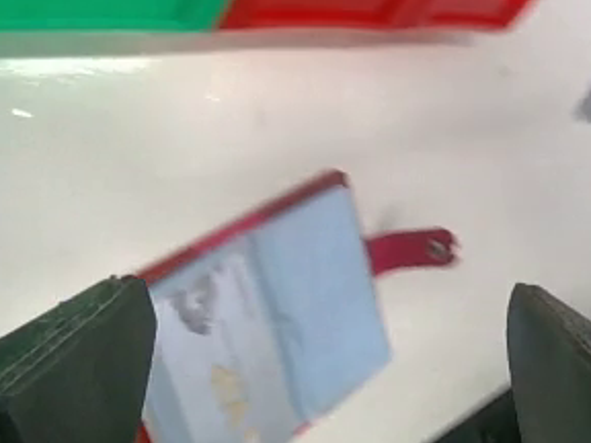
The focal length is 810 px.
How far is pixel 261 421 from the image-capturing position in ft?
1.131

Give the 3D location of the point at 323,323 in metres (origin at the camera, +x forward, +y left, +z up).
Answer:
(0.376, -0.013, -0.047)

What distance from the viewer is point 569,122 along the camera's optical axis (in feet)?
1.991

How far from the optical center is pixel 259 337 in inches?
13.54

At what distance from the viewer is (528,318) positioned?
0.127 metres

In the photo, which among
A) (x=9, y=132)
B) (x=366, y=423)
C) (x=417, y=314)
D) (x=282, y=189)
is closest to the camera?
(x=9, y=132)

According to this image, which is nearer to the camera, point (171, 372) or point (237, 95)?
point (171, 372)

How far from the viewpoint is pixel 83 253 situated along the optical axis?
0.954 ft

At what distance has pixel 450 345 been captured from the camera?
474 millimetres

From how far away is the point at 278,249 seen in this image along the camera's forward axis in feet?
1.166

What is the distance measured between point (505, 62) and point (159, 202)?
308 millimetres

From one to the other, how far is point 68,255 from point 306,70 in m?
0.152

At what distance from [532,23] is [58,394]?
1.727 ft

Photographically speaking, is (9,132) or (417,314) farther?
(417,314)

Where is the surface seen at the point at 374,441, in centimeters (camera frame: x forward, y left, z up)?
(41.7, -4.1, -11.4)

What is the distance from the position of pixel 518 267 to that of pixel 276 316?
0.808 ft

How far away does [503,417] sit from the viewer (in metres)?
0.513

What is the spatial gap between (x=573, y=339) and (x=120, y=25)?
0.205 metres

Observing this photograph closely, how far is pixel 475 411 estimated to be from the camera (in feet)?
1.623

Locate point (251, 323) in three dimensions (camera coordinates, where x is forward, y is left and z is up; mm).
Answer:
(341, 18, -43)

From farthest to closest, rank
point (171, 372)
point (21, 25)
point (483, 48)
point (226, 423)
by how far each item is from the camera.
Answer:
point (483, 48), point (226, 423), point (171, 372), point (21, 25)

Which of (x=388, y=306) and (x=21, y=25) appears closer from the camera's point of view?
(x=21, y=25)

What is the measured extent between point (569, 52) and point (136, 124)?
16.45 inches
